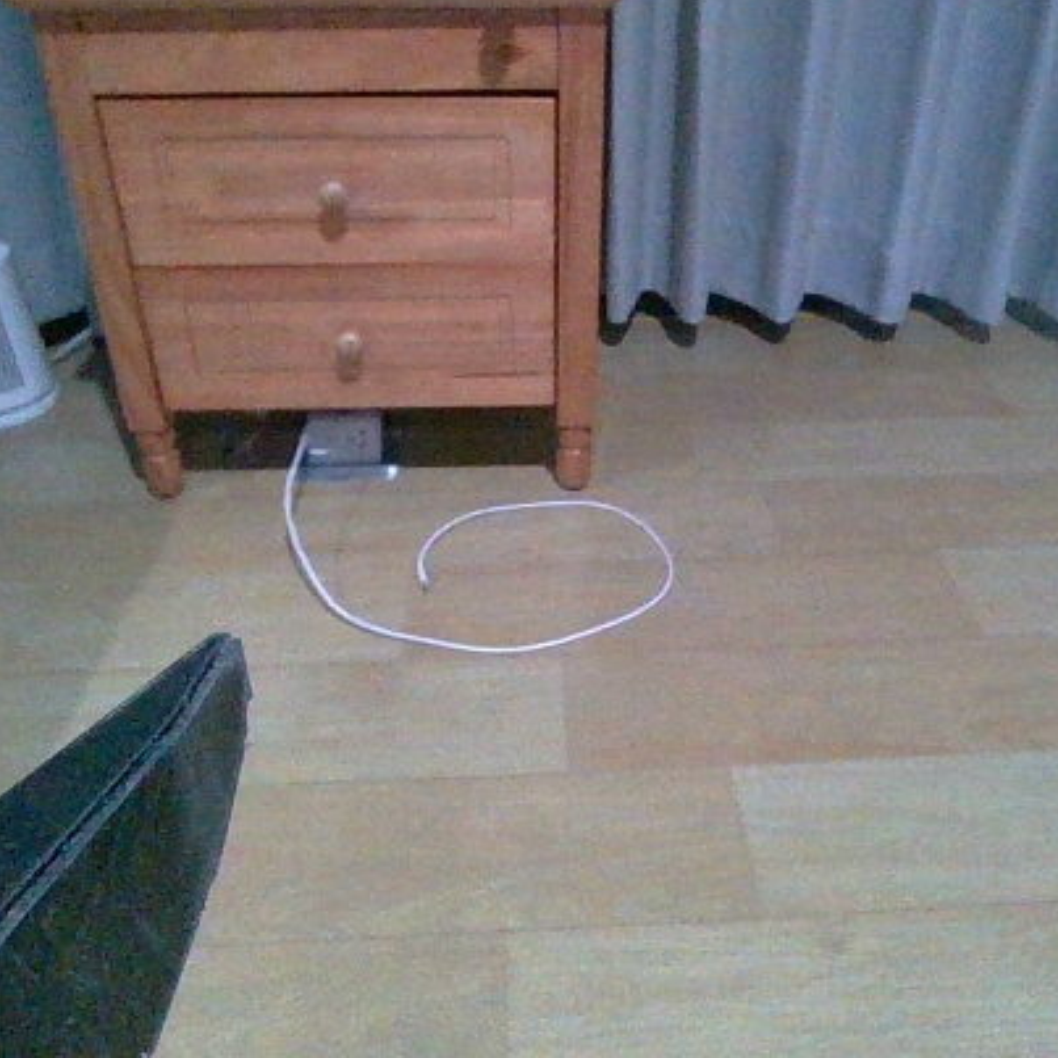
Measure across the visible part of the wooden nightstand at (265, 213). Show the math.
Physical span ≈ 45.7 cm
Endpoints: (79, 217), (598, 207)
Apparent span = √((598 − 79)² + (217 − 207)²) = 519 px
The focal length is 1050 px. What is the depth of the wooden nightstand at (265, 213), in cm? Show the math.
Depth = focal length × physical span / apparent span = 1050 × 45.7 / 519 = 92.5 cm
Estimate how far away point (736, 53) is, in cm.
111.8
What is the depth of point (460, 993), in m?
0.624
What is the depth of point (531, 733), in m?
0.810
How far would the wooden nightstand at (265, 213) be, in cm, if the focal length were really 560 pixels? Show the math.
Depth = focal length × physical span / apparent span = 560 × 45.7 / 519 = 49.3 cm
